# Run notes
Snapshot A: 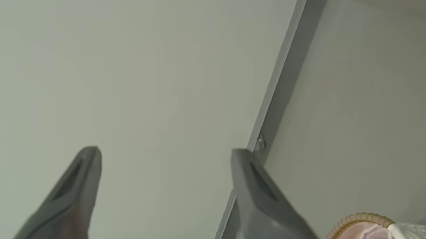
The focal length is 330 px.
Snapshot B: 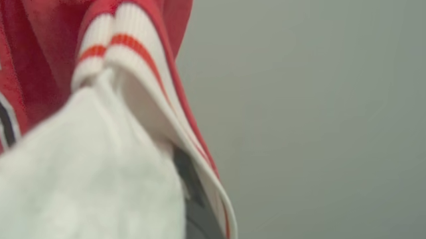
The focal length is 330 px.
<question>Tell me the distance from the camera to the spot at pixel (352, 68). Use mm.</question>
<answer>562 millimetres</answer>
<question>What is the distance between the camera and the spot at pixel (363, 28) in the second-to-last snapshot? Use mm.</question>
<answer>633 millimetres</answer>
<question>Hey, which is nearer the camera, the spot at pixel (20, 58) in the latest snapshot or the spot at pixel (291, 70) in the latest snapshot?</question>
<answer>The spot at pixel (20, 58) in the latest snapshot</answer>
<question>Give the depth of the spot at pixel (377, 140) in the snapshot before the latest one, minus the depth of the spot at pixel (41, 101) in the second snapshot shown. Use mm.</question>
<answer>470 millimetres</answer>
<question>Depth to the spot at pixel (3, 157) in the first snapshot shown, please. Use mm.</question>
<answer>609 millimetres</answer>
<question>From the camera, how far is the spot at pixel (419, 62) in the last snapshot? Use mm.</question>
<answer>545 millimetres</answer>
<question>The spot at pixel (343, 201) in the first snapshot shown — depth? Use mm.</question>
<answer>635 millimetres</answer>
